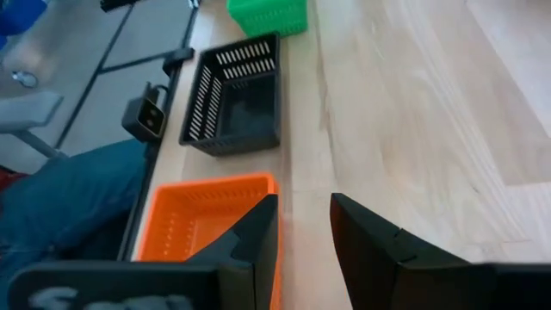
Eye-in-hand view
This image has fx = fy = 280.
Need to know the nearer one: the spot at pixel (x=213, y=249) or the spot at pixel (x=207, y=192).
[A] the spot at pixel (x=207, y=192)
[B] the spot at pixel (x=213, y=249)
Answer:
[B]
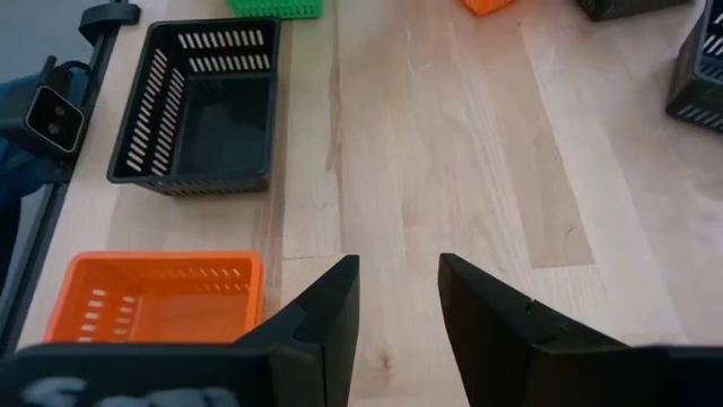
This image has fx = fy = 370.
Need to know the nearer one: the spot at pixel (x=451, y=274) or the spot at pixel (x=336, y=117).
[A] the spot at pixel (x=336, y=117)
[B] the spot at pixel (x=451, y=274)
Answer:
[B]
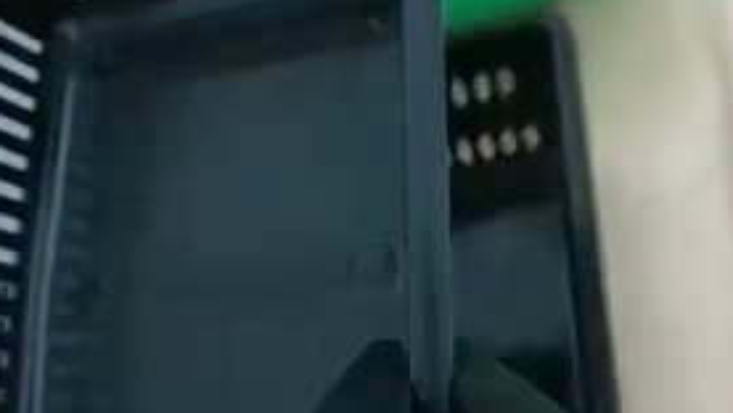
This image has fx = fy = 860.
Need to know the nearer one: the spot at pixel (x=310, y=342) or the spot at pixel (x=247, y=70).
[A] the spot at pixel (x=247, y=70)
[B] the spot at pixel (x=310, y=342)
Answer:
[B]
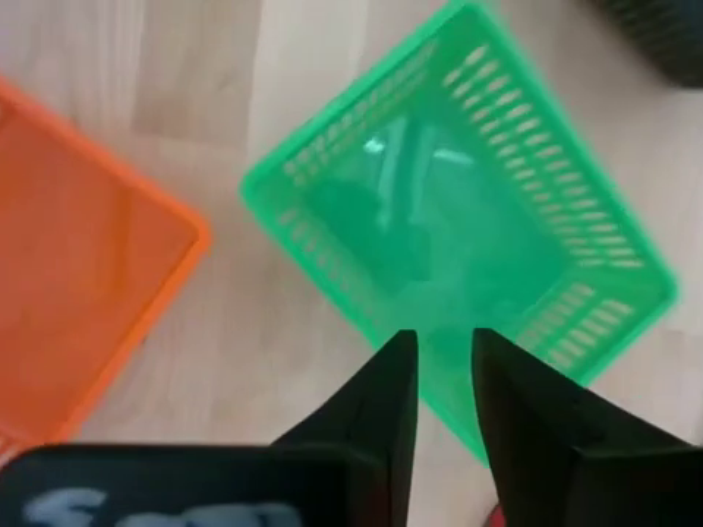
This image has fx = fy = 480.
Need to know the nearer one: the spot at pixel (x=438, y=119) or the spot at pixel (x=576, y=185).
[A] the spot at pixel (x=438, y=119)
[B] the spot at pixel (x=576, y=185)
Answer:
[B]
